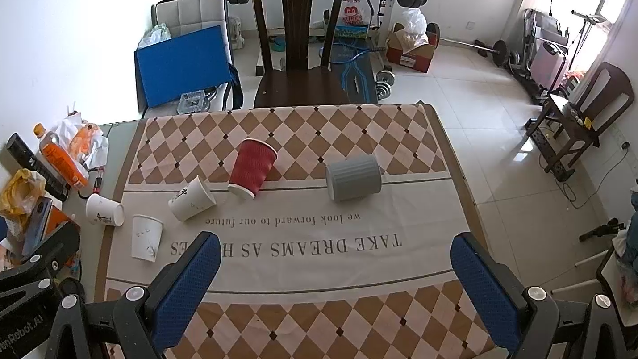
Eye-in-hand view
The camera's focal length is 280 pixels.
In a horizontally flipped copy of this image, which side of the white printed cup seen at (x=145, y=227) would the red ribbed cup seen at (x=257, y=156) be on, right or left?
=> Left.
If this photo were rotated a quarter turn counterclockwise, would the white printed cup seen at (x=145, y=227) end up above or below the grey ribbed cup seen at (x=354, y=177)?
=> Below.
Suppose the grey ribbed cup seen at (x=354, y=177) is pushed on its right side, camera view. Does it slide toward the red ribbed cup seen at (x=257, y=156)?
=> Yes.
